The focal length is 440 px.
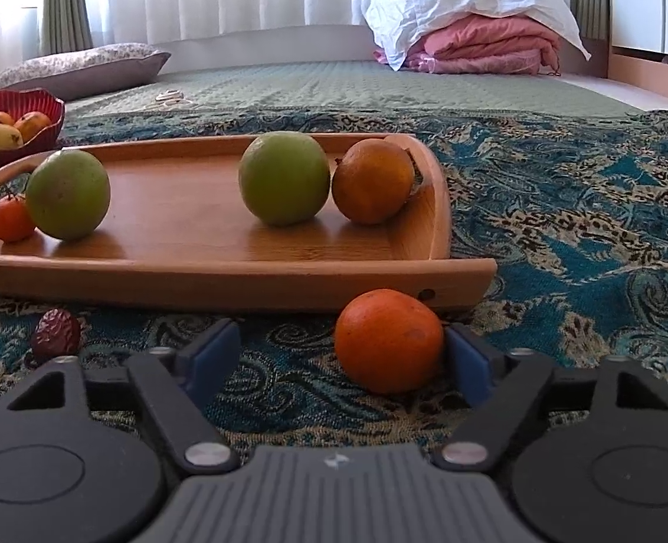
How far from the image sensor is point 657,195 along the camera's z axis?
310mm

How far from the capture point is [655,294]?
0.180m

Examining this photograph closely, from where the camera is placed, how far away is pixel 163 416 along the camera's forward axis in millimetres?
69

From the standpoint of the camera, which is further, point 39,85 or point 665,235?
point 39,85

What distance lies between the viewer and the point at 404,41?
1.239 metres

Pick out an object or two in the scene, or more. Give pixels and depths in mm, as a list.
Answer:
- tray [178,278]: 190 mm

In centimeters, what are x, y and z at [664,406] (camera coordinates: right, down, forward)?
(6.2, 2.8, 6.4)

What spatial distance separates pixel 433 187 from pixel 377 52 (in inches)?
60.58

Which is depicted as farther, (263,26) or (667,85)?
(263,26)

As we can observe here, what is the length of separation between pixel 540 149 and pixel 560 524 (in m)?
0.474

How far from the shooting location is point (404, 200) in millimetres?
248

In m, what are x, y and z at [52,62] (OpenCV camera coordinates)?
(-0.941, -0.659, 1.115)

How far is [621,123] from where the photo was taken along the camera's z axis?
23.62 inches

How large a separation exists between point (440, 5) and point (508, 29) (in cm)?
22.8

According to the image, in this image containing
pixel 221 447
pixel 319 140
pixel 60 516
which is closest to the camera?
pixel 60 516

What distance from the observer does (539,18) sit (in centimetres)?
114.0

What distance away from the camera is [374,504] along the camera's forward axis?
0.051 meters

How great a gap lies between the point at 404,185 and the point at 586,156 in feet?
0.927
